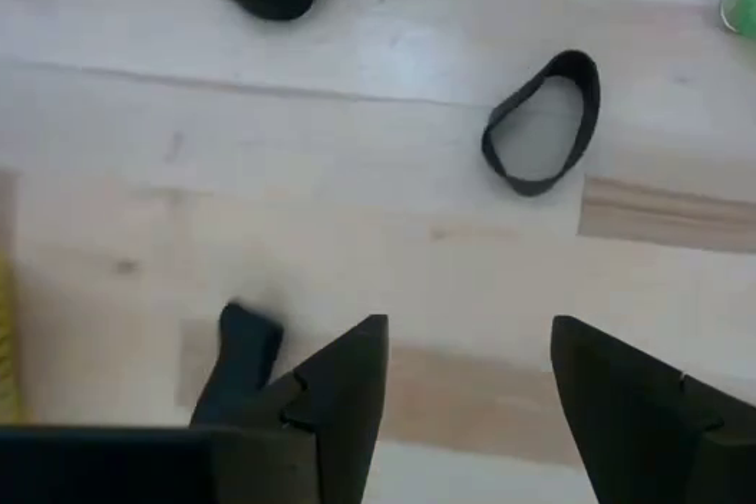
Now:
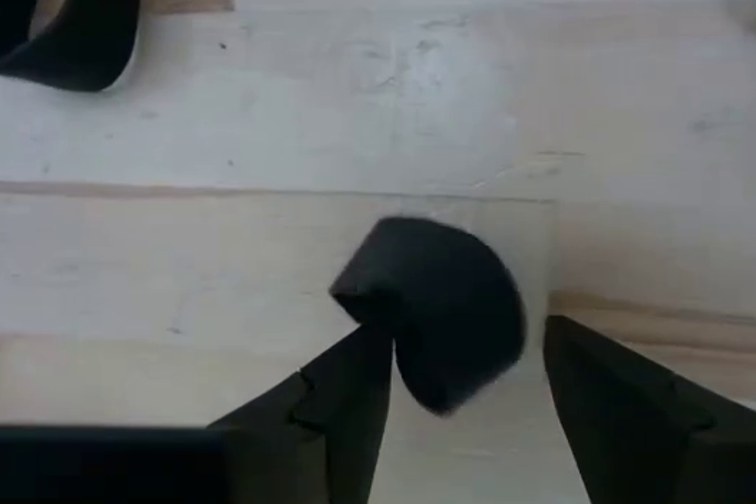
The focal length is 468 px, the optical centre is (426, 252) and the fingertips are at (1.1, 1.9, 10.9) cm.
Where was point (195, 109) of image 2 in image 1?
[358, 39]
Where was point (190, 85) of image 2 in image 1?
[356, 22]
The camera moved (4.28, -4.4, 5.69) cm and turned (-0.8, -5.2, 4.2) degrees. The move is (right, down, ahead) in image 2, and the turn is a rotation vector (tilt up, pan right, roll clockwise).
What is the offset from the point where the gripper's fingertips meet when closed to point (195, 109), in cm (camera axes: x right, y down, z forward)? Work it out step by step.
In image 1: (358, 39)
Lens distortion: small
Corrected for the turn = (358, 39) rotated by (0.8, 5.2, -4.2) degrees = (385, 37)
Shift in x = 385 − 195 = 190 px
Pixels from centre = 385 − 426 = -41 px
Depth = (focal length × move right − pixels from centre × move ahead) / shift = (468 × 4.28 − (-41) × 5.69) / 190 = (2003.04 − (-233.29)) / 190 = 2236.33 / 190 = 11.8 cm
Right of the camera = (x − centre x) × depth / focal length = (195 − 426) × 11.8 / 468 = -5.8 cm
Down from the camera = (y − centre y) × depth / focal length = (109 − 252) × 11.8 / 468 = -3.6 cm
From the fingertips = (right, down, depth) − fingertips = (-5.8, -3.6, 11.8) − (1.1, 1.9, 10.9) = (-6.9, -5.5, 0.9) cm
If I closed now, would that point be between the fingertips? no
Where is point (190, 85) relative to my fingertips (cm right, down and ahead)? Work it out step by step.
In image 1: (356, 22)
Lens distortion: small
Corrected for the turn = (356, 22) rotated by (0.8, 5.2, -4.2) degrees = (382, 21)
Shift in x = 382 − 190 = 192 px
Pixels from centre = 382 − 426 = -44 px
Depth = (focal length × move right − pixels from centre × move ahead) / shift = (468 × 4.28 − (-44) × 5.69) / 192 = (2003.04 − (-250.36)) / 192 = 2253.4 / 192 = 11.7 cm
Right of the camera = (x − centre x) × depth / focal length = (190 − 426) × 11.7 / 468 = -5.9 cm
Down from the camera = (y − centre y) × depth / focal length = (85 − 252) × 11.7 / 468 = -4.2 cm
From the fingertips = (right, down, depth) − fingertips = (-5.9, -4.2, 11.7) − (1.1, 1.9, 10.9) = (-7.0, -6.1, 0.8) cm
If I closed now, would that point be between the fingertips? no
